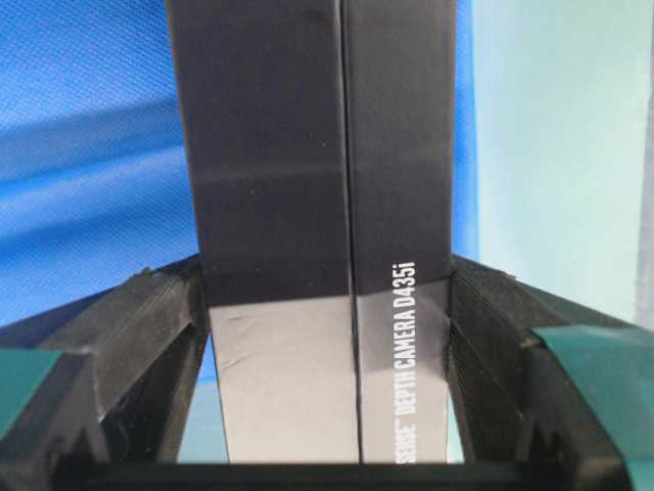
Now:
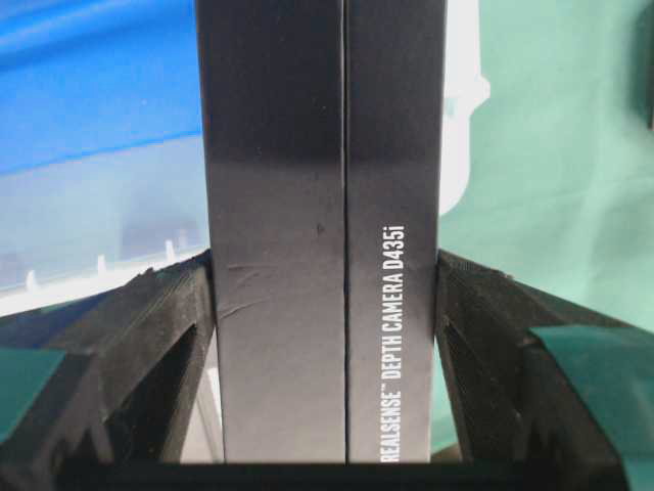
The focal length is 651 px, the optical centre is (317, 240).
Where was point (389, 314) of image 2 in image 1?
moved
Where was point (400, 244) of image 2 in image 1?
moved
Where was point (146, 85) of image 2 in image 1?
hidden
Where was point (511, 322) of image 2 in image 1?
on the gripper
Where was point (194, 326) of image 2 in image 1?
on the gripper
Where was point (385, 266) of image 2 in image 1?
moved
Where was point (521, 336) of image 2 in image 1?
on the gripper
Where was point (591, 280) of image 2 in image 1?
out of view
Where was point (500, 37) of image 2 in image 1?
out of view
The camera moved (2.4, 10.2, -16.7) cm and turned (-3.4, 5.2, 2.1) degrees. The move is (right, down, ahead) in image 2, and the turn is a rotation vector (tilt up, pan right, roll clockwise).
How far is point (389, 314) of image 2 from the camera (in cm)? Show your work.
Match in image 1: it moved, so can't triangulate
Depth by eye ≈ 16.2 cm
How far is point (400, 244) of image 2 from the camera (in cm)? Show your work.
Match in image 1: it moved, so can't triangulate
Depth by eye ≈ 15.8 cm
